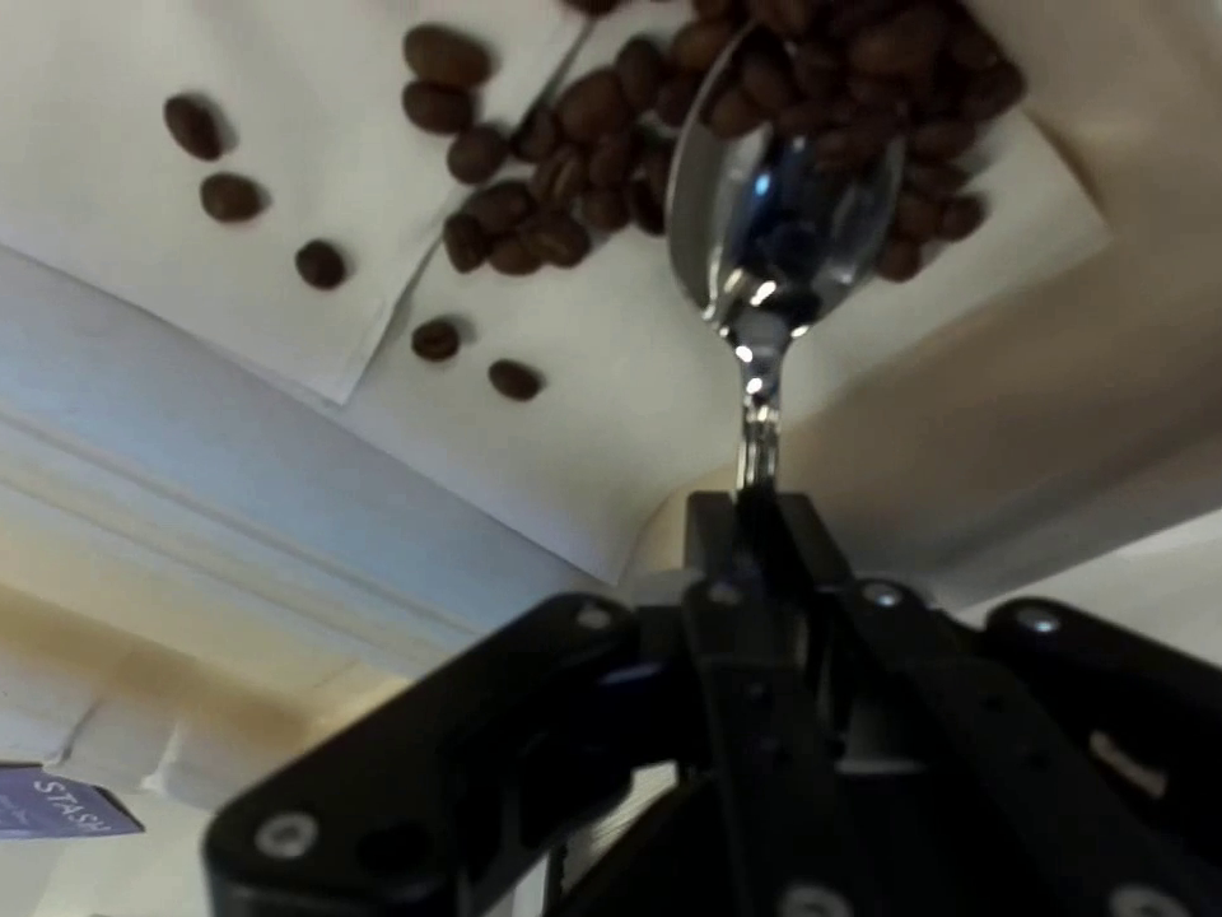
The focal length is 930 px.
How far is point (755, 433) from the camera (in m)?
0.17
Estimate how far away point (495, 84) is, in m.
0.14
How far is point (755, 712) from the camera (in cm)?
9.5
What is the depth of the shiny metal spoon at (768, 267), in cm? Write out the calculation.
Real size ≈ 3.2 cm
Opposite edges: (669, 223), (842, 301)
Size in pixels = sqrt((842 - 669)^2 + (301 - 223)^2) = 190 px
Distance from the camera = focal length * real size / size in pixels = 930 * 3.2 / 190 = 15.7 cm
